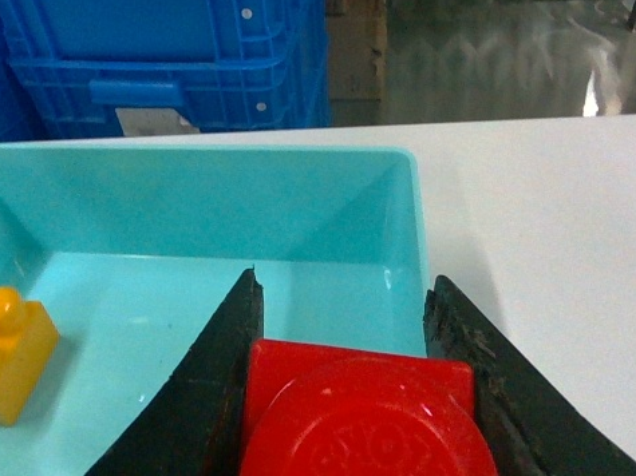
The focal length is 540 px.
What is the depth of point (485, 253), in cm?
39.5
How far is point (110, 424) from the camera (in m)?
0.306
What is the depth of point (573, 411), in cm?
6.9
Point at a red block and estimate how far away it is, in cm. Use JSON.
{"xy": [328, 409], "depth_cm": 6.6}
